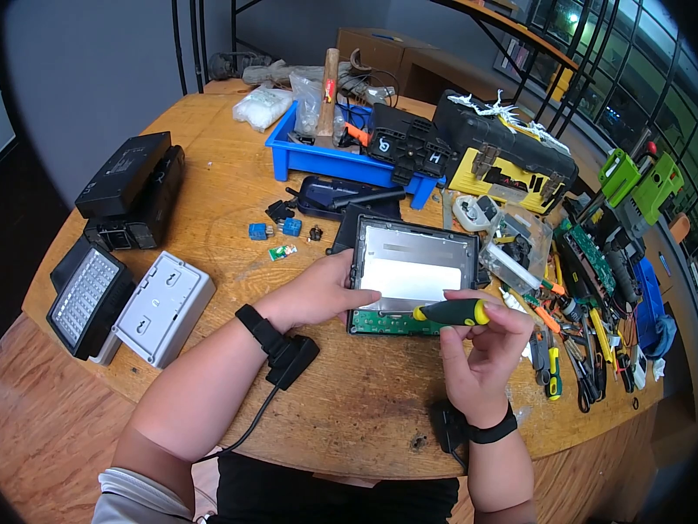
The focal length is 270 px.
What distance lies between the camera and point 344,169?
442 mm

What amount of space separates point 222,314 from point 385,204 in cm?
30.8

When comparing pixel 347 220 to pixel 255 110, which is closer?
pixel 347 220

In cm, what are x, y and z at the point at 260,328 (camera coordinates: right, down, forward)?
(-8.9, 6.8, 25.6)

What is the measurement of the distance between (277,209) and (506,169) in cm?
45.4

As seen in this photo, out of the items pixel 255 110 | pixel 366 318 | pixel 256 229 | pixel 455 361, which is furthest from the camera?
pixel 255 110

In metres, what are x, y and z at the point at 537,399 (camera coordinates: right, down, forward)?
(0.313, 0.228, 0.317)

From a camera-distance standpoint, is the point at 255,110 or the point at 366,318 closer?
the point at 366,318

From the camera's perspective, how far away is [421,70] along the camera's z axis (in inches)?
57.46

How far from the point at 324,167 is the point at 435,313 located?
1.043 feet

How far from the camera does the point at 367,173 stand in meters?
0.438

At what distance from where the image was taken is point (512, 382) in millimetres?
331

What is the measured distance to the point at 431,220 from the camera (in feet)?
1.546

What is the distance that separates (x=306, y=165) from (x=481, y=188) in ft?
1.200

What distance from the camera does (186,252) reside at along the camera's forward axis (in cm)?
35.7

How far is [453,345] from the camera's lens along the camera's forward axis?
0.687ft

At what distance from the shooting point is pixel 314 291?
287 mm

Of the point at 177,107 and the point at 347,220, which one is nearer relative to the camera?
the point at 347,220

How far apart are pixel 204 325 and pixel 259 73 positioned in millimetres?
882

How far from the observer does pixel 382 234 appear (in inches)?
13.73

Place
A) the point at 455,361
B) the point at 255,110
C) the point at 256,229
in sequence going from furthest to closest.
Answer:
the point at 255,110
the point at 256,229
the point at 455,361

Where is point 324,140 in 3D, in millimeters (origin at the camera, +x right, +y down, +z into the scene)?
(-40, -205, 423)

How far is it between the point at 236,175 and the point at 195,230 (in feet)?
0.457
